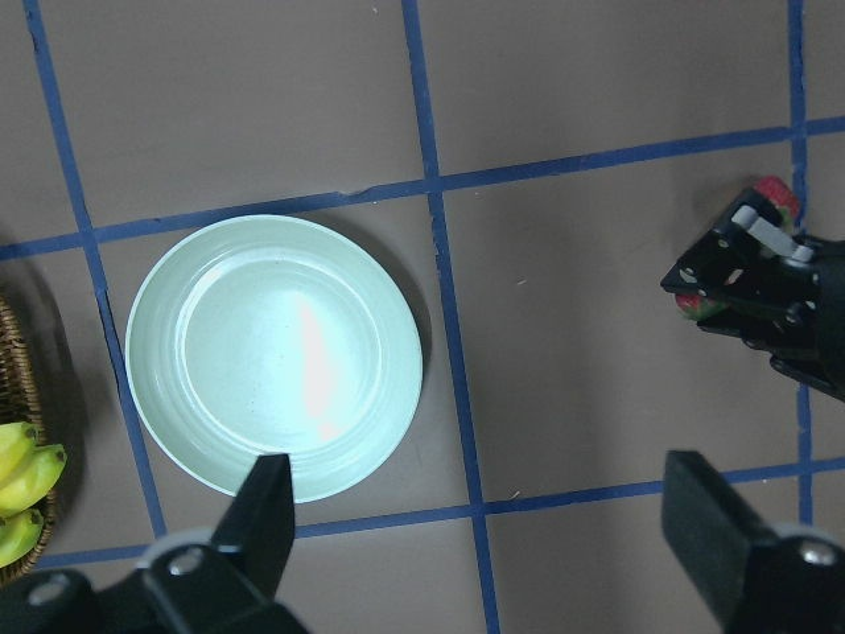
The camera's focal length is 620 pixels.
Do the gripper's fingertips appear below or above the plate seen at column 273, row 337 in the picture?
below
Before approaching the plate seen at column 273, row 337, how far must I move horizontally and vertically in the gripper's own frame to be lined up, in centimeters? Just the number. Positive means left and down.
[+12.8, +3.3]
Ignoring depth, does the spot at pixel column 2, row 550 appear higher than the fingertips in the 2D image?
no
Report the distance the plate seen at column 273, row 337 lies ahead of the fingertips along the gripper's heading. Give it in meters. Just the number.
0.265
